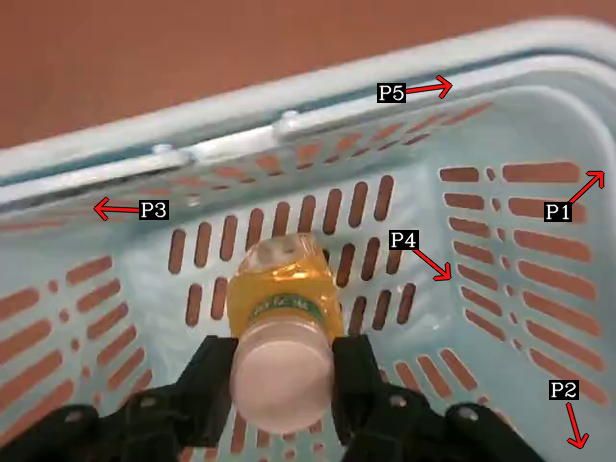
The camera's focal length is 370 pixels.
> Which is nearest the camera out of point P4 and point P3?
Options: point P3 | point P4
point P3
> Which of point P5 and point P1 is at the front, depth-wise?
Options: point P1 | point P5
point P5
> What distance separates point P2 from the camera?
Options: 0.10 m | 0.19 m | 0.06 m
0.19 m
